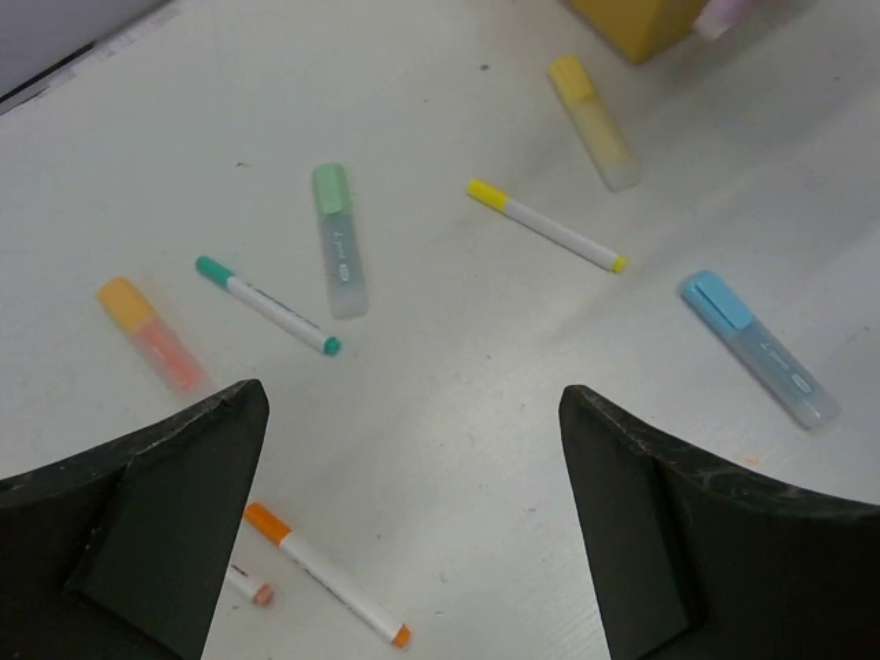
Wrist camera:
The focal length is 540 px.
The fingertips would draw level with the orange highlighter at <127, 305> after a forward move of 16.5 centimetres.
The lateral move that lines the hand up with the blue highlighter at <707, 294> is 18.3 centimetres to the right.
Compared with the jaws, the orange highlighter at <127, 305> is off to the left.
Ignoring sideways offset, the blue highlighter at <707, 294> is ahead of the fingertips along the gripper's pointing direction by 15.9 centimetres.
